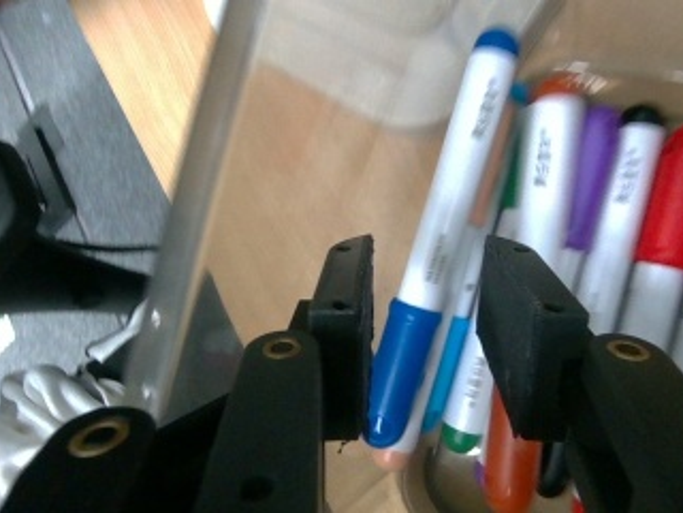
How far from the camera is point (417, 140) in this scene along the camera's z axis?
19.8cm

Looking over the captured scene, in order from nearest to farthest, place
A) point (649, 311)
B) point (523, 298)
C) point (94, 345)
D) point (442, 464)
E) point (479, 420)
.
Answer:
1. point (523, 298)
2. point (649, 311)
3. point (479, 420)
4. point (442, 464)
5. point (94, 345)

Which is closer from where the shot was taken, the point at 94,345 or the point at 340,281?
the point at 340,281

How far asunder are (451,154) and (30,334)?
4.895 ft

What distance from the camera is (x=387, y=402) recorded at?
147 mm

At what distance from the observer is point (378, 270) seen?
0.20m

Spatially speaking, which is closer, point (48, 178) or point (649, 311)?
point (649, 311)

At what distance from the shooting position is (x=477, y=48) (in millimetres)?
141

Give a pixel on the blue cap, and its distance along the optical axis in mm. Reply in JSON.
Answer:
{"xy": [404, 370], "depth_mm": 146}

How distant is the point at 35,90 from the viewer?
54.14 inches

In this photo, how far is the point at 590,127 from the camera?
0.14 metres

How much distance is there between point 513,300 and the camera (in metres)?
0.08

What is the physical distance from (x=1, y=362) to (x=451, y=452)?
1567 millimetres

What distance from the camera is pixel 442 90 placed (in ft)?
0.62

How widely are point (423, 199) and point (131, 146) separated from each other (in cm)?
115.9

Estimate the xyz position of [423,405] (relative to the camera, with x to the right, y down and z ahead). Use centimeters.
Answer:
(2.9, 5.1, 15.8)

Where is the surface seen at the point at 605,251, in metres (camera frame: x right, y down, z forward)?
(0.087, -0.002, 0.145)

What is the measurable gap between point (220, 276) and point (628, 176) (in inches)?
7.30
